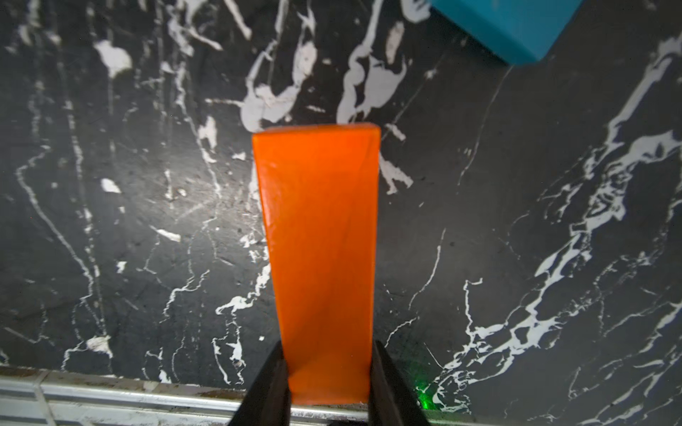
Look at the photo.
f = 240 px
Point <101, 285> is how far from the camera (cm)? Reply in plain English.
The camera is separated from point <101, 285> by 13.2 centimetres.

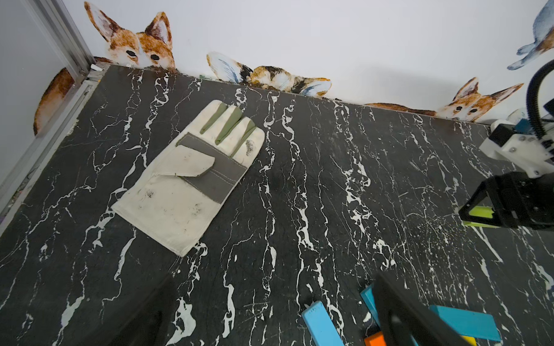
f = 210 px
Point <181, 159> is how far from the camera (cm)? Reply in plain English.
The camera is separated from point <181, 159> by 33.3 centimetres.

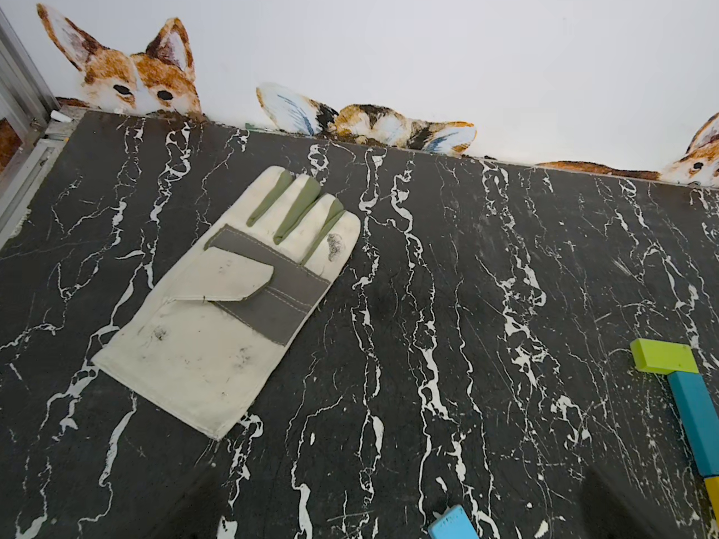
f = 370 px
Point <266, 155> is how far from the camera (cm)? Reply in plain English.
The camera is separated from point <266, 155> by 46.7 centimetres.

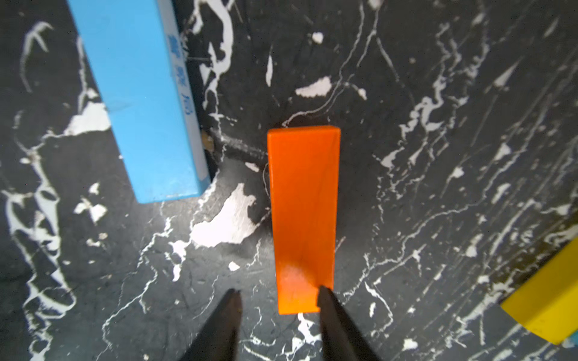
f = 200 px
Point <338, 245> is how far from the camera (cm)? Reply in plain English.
The camera is separated from point <338, 245> by 11.2 centimetres.

